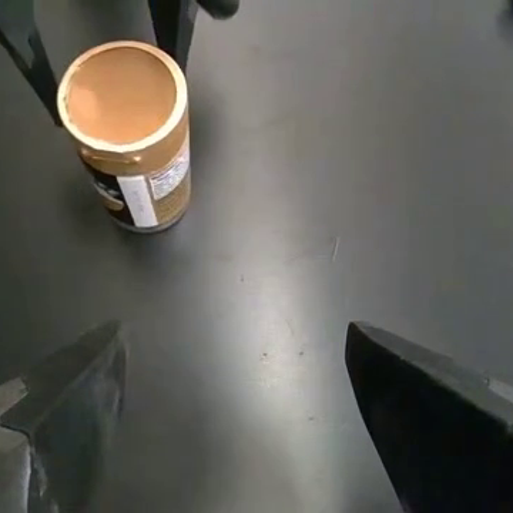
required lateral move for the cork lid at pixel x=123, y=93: left
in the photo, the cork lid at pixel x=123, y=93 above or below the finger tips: above
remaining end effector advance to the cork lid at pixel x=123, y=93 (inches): 5.1
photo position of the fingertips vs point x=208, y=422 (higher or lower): higher
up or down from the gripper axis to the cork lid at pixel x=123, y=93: up
